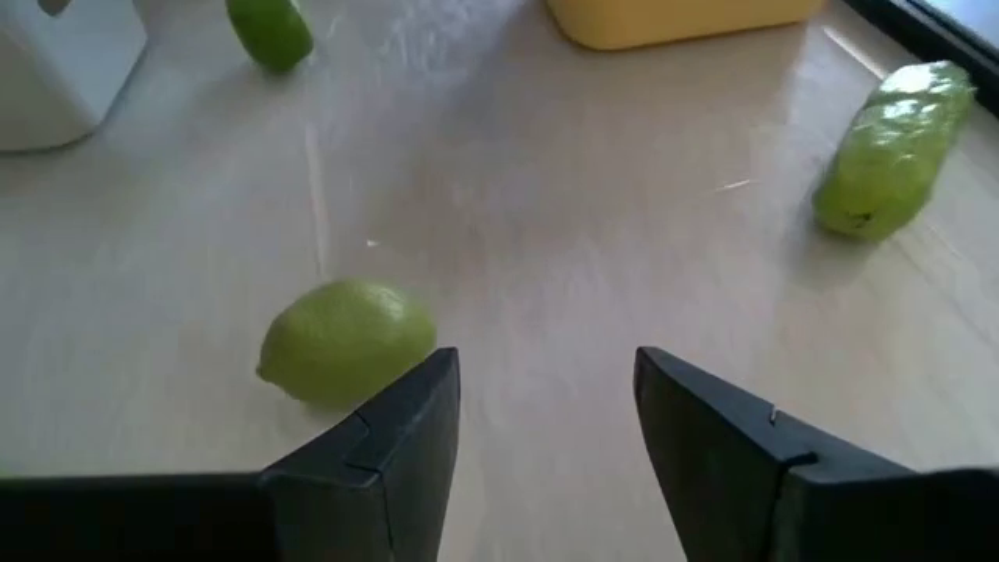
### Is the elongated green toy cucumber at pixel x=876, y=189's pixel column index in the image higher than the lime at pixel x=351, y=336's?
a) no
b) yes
b

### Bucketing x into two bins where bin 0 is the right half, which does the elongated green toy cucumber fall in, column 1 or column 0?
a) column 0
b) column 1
a

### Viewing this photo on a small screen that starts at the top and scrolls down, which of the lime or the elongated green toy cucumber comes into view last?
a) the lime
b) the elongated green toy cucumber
a

